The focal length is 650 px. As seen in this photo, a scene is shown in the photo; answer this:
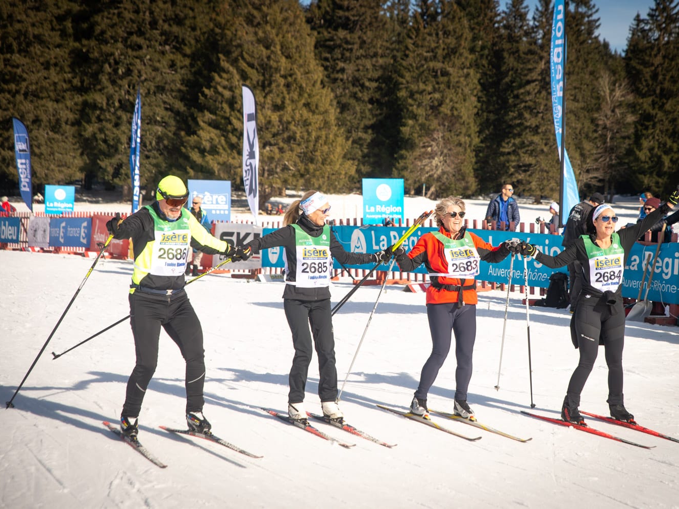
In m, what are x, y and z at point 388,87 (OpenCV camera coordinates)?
(3.98, -13.57, 53.01)

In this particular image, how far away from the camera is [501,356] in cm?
647

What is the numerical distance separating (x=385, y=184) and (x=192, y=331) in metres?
14.4

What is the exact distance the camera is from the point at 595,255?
547 centimetres

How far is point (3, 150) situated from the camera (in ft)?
158

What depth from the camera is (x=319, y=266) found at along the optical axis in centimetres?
562

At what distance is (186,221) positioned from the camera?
5328mm

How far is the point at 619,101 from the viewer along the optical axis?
5040 cm

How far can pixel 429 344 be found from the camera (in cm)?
931

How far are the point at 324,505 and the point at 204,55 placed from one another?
157 feet

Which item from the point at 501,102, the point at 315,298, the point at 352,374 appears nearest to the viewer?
the point at 315,298

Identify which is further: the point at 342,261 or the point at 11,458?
the point at 342,261

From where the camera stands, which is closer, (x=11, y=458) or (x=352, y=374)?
(x=11, y=458)

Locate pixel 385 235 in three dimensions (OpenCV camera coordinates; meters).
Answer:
(1.11, -0.44, 15.60)

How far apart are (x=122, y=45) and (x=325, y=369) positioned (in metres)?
47.7

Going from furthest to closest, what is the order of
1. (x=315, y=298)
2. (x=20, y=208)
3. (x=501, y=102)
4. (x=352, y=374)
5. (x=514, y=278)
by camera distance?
(x=501, y=102) → (x=20, y=208) → (x=514, y=278) → (x=352, y=374) → (x=315, y=298)

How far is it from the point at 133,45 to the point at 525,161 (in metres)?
30.0

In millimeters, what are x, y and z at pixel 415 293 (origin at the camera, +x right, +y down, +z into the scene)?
(1690, 867, 14479)

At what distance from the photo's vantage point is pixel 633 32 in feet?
176

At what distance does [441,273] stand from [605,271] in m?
1.37

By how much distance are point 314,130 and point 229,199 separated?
2494 cm

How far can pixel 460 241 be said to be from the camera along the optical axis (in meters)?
5.65

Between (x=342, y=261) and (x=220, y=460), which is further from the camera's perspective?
(x=342, y=261)
